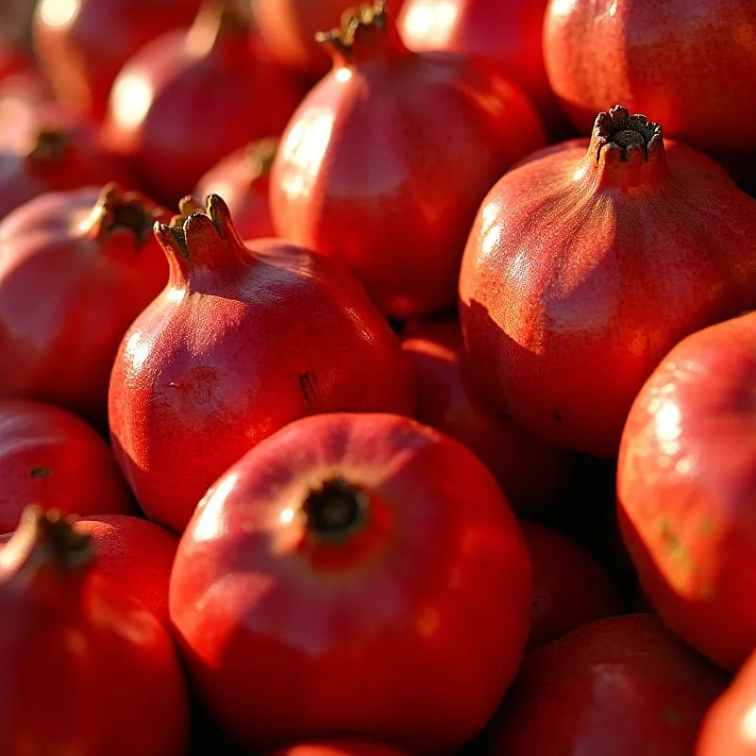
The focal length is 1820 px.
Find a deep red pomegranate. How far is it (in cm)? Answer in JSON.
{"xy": [605, 274], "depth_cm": 46.2}
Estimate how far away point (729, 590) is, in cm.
40.6
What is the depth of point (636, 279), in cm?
46.0
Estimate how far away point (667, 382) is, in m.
0.43
